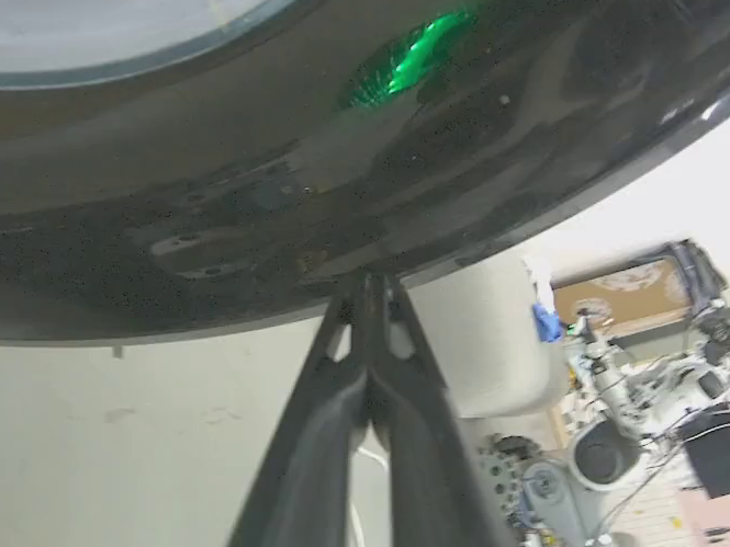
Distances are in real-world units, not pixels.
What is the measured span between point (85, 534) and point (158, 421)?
16.1 cm

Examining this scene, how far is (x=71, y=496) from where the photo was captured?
0.570 metres

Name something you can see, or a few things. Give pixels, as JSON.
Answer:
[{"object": "wired robot rig", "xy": [614, 428]}]

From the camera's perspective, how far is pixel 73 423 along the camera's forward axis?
598 mm

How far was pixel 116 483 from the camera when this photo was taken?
62.1 centimetres

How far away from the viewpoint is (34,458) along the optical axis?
1.796 ft

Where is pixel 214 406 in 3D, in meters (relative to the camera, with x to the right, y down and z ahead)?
(-0.224, 0.198, 0.807)

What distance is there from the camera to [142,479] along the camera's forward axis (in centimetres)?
65.2

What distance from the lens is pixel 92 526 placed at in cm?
58.0

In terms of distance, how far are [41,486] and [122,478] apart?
100 millimetres

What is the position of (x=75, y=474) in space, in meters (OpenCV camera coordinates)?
(-0.310, 0.215, 0.580)

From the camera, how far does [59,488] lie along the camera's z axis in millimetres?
560

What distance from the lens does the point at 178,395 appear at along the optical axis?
0.749 metres
